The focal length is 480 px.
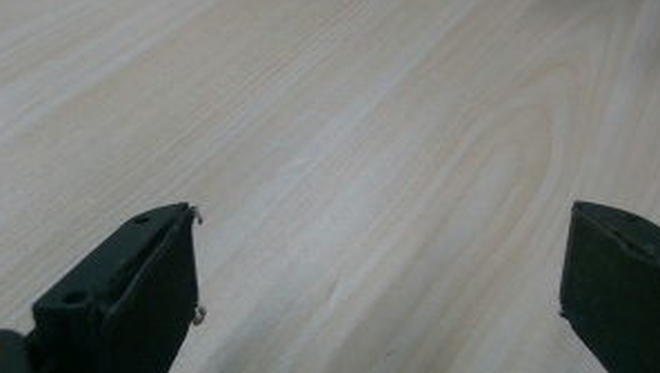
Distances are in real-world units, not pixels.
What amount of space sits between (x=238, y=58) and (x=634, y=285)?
146 mm

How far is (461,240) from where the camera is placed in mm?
141

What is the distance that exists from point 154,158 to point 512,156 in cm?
11.6

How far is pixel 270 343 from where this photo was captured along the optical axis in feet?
0.40

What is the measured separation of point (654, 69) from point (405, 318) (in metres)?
0.15

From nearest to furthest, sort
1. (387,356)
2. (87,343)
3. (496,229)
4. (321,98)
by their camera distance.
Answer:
1. (87,343)
2. (387,356)
3. (496,229)
4. (321,98)

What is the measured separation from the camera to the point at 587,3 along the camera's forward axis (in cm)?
21.2

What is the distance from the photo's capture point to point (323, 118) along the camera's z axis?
0.540ft

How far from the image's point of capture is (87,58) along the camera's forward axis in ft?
0.57

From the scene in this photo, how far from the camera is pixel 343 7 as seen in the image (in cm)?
19.9

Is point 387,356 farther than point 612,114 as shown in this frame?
No

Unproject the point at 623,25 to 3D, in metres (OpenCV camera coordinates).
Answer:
(0.127, -0.070, 0.205)

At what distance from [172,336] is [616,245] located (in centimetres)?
7.5

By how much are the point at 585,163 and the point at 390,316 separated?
89 mm

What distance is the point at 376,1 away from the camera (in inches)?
7.98

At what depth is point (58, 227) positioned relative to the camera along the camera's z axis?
0.446ft

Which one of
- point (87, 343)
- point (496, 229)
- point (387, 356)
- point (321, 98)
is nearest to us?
point (87, 343)

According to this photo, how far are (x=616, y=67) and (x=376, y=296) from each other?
5.56 inches

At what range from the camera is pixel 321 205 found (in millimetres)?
145

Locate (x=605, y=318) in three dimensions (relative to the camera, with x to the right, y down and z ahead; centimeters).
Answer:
(4.6, 2.2, 7.8)

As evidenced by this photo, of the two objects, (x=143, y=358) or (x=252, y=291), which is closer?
(x=143, y=358)

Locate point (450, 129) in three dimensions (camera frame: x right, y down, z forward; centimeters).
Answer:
(4.1, -1.9, 16.5)

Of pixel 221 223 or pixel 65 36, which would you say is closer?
pixel 221 223
